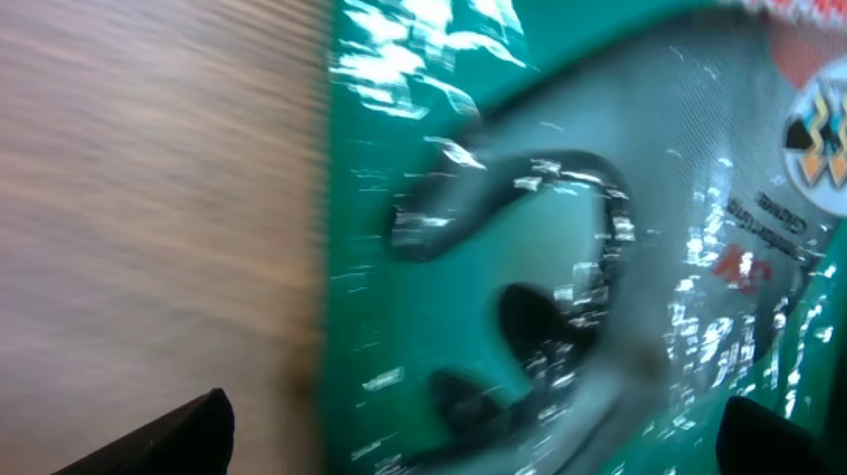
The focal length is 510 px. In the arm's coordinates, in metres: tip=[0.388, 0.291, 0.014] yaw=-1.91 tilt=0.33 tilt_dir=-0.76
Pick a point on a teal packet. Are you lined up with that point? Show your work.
Teal packet: pixel (647, 134)
Where the gripper would land: (462, 376)
Offset right in the image: about 0.041 m
Offset up in the image: about 0.055 m
Image right, in the arm's axes = (cos(yaw), sin(yaw)) = (cos(-1.91), sin(-1.91)) = (-0.333, -0.943)
Image up, in the arm's axes = (-sin(yaw), cos(yaw)) = (0.943, -0.333)
Move = offset right * image right + offset up * image up = 0.041 * (-0.333, -0.943) + 0.055 * (0.943, -0.333) = (0.038, -0.057) m
Goal = tip + move = (0.388, 0.291) + (0.038, -0.057) = (0.426, 0.234) m
Distance to move = sqrt(0.038^2 + (-0.057)^2) = 0.069 m
Lined up (within 0.02 m)? 0.069 >= 0.02, so no
